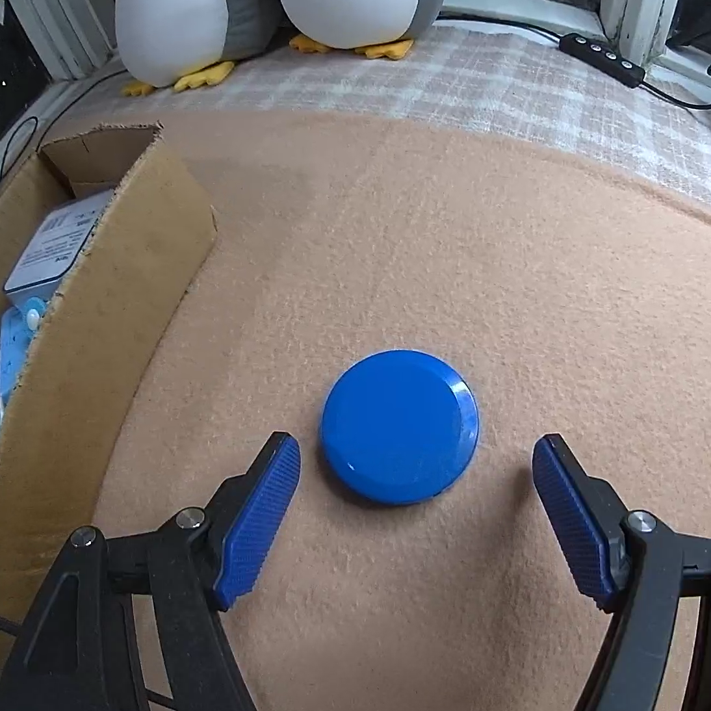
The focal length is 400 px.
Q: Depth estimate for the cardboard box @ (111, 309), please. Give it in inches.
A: 4.5 inches
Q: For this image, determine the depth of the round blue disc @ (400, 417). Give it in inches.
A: 4.7 inches
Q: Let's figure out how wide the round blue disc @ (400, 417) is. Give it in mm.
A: 48 millimetres
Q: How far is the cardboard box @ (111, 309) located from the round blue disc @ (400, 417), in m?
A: 0.111 metres
